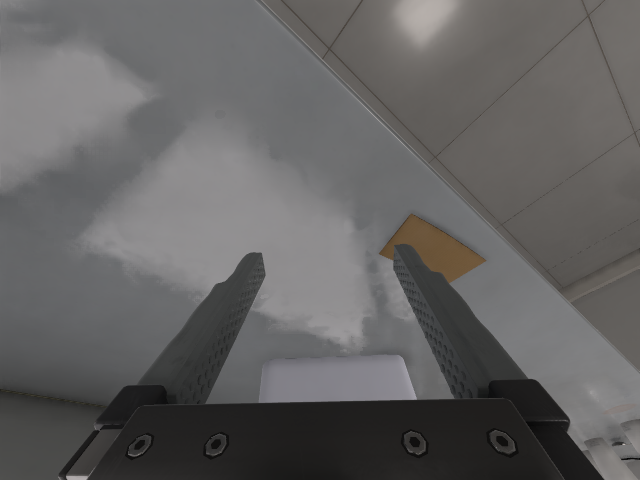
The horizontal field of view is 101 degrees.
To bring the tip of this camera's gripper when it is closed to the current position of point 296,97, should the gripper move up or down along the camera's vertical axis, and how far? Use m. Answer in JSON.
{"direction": "up", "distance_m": 0.117}

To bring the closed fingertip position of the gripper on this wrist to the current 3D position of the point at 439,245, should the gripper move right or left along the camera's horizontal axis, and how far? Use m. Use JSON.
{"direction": "right", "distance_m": 0.127}

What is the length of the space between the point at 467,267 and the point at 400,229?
0.369 feet

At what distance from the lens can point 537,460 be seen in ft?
0.145

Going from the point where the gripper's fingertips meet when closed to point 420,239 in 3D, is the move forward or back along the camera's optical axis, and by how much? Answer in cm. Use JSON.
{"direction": "forward", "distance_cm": 12.0}

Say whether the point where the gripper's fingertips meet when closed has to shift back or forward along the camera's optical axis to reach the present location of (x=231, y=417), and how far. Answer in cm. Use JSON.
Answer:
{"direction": "back", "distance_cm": 11.2}

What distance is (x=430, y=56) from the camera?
914mm

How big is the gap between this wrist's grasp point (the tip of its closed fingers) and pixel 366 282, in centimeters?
17.5

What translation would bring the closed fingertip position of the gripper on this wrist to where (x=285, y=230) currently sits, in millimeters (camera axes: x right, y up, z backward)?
(-40, 23, -103)

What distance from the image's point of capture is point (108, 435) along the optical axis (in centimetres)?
6.3

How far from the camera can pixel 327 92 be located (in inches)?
7.65

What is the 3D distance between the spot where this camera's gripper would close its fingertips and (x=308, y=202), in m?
0.098

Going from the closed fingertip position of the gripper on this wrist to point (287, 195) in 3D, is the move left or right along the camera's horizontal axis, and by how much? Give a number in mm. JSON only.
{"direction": "left", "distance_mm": 35}

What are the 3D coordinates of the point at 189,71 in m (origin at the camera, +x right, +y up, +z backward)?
(-0.088, 0.114, -0.181)

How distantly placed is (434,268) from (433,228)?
0.063 metres

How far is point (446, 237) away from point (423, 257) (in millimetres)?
34

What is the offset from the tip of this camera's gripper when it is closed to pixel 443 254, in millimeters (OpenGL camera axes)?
(136, -4, -137)

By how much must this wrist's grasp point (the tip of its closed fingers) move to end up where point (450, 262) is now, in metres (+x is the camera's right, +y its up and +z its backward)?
(0.149, -0.014, -0.146)

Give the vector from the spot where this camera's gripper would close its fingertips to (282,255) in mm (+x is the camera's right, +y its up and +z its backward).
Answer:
(-46, -4, -125)

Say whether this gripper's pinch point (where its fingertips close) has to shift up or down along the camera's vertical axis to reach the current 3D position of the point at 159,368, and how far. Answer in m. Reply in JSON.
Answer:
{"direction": "down", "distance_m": 0.027}
